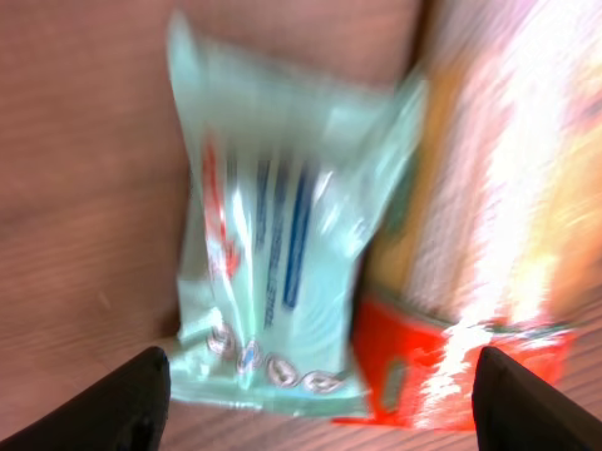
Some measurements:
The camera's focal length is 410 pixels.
the packet seen at (301, 142) left-right offset from the fingertips	left: 3 mm
tool tip to the packet seen at (301, 142) along axis	47 mm
vertical error from the tool axis to the packet seen at (301, 142), wrist view	up: 42 mm
